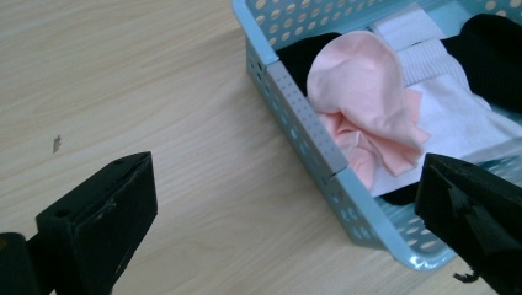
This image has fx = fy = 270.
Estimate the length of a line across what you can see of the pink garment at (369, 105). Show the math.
Real span: about 12.8 cm
Edges: (330, 43), (409, 169)
Span in pixels = sqrt((409 - 330)^2 + (169 - 43)^2) = 149 px
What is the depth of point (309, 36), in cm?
27.2
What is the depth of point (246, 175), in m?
0.231
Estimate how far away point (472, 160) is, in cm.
22.2
